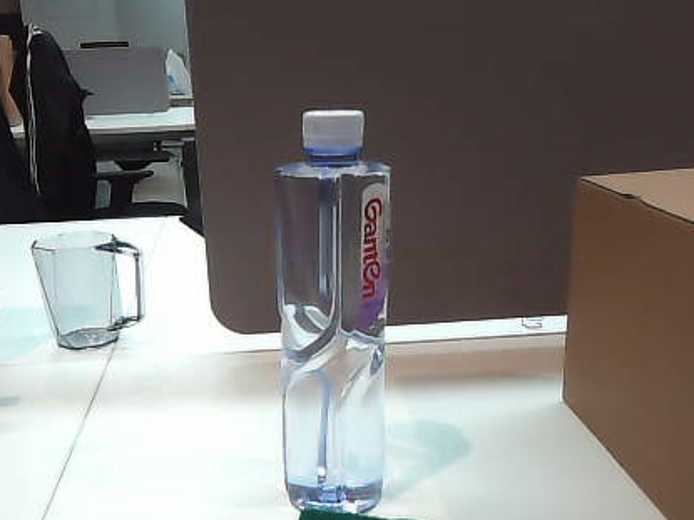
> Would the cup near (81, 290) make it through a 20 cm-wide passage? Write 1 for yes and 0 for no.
1
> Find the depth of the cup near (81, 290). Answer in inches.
28.8
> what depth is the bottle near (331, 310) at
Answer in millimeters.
412
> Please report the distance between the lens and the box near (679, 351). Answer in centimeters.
41.5
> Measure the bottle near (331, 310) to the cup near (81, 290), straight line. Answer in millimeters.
389
